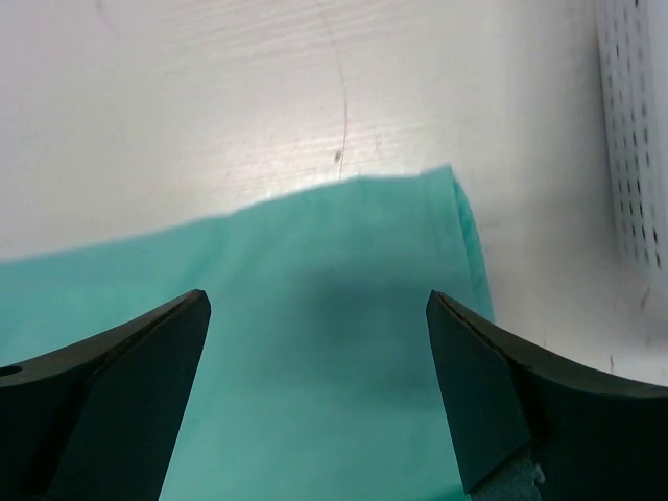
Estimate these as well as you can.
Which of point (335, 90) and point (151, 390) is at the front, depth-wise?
point (151, 390)
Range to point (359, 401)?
25.3 centimeters
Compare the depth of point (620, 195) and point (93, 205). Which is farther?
point (93, 205)
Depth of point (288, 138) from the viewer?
23.8 centimeters
